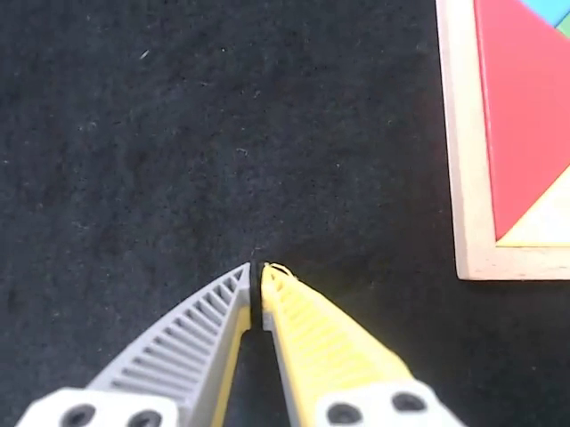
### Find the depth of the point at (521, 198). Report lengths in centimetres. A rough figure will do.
About 14 cm

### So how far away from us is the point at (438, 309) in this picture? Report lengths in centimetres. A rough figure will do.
About 14 cm

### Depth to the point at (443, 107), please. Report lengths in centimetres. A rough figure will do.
About 14 cm

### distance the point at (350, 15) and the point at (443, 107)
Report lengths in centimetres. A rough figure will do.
About 5 cm

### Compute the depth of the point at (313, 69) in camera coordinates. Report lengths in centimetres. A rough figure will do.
About 15 cm

